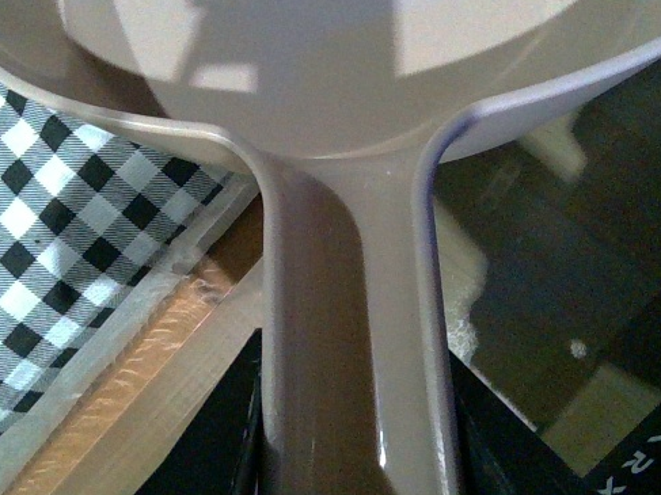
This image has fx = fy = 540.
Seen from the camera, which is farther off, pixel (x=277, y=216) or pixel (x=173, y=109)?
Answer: Pixel (x=173, y=109)
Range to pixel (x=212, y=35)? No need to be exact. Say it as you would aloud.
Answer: Eighteen centimetres
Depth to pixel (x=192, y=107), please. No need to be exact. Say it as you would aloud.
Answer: Seventeen centimetres
